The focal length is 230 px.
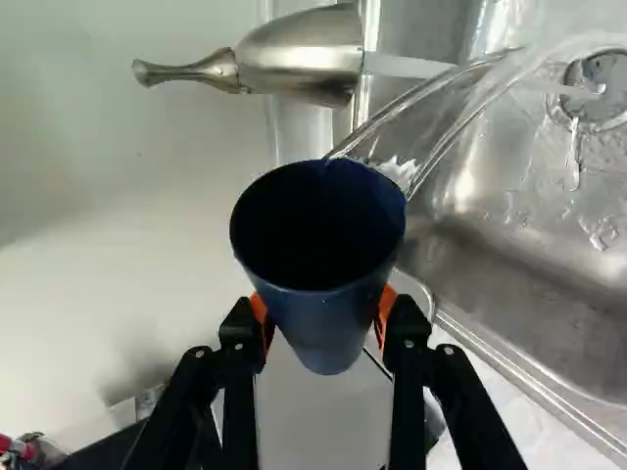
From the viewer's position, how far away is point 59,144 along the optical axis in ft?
0.963

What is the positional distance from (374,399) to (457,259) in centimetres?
28.2

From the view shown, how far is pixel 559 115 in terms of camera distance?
1.071 ft

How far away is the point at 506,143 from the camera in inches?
15.16

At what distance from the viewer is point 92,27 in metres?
0.264

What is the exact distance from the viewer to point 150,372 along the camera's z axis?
20.65 inches

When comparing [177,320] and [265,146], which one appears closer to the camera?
[265,146]

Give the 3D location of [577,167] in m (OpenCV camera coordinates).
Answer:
(0.367, -0.112, 0.327)

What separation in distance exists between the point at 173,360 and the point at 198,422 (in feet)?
1.828

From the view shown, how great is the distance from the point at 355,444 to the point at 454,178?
494 millimetres

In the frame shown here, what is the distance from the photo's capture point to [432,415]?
1.348 ft

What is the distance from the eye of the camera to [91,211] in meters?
0.344

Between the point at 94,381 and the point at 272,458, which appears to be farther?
the point at 94,381

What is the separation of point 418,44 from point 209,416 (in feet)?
2.203

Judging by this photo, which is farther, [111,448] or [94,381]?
[94,381]

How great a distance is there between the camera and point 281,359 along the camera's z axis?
472mm

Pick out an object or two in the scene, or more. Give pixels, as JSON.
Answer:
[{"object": "brushed-metal faucet", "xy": [299, 54]}]

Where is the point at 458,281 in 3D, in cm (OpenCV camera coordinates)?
(20.3, 5.4, 35.1)
